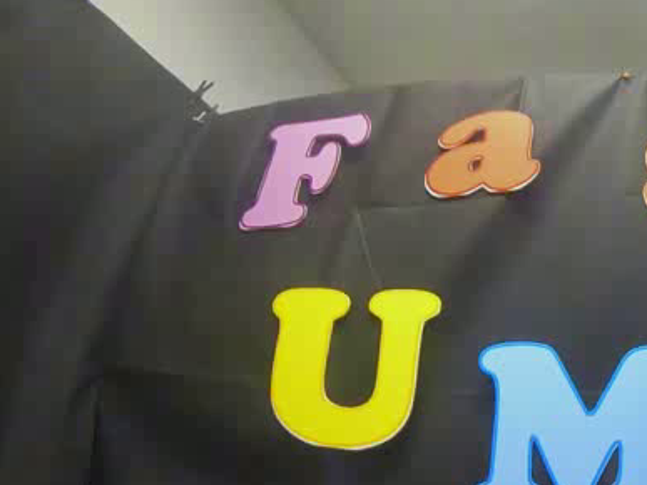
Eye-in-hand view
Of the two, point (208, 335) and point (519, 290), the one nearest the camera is point (519, 290).
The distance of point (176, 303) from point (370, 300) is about 17.5 inches.
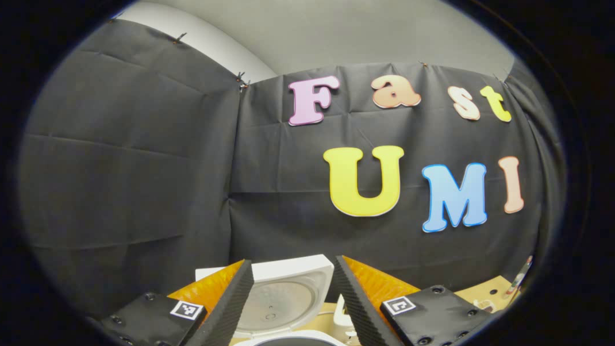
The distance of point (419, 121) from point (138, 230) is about 52.9 inches.
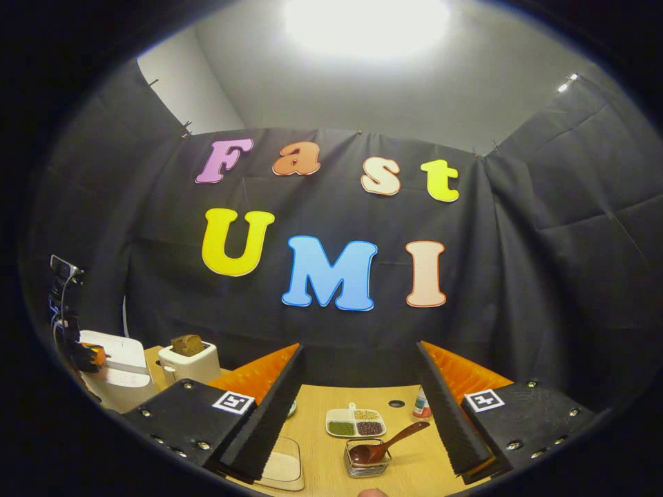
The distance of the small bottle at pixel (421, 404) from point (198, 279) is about 35.9 inches.
